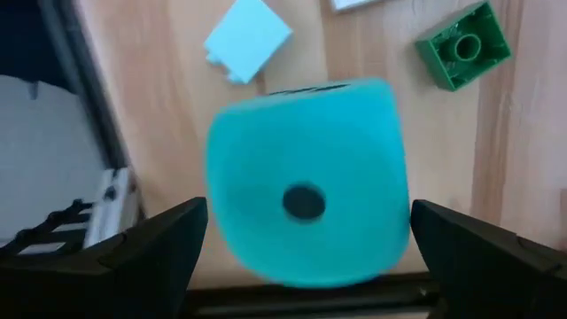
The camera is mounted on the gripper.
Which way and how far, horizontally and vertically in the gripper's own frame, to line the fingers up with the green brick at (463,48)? right: 8.5 cm, up: 5.8 cm
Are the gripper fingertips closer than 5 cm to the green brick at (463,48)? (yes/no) no
